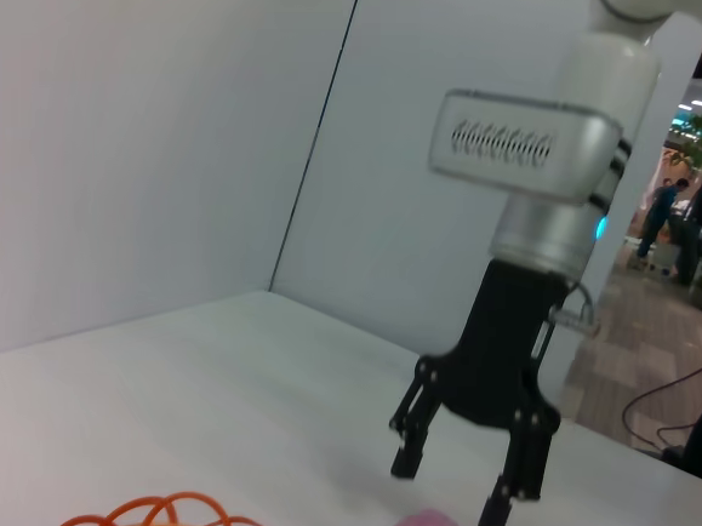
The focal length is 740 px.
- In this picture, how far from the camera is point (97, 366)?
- 59.5 cm
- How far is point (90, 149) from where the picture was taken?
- 57.4 cm
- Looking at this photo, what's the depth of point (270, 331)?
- 80.8 cm
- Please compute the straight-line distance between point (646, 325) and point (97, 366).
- 438.7 cm
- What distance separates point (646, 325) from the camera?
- 450.2 cm
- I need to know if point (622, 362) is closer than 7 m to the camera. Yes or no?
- yes
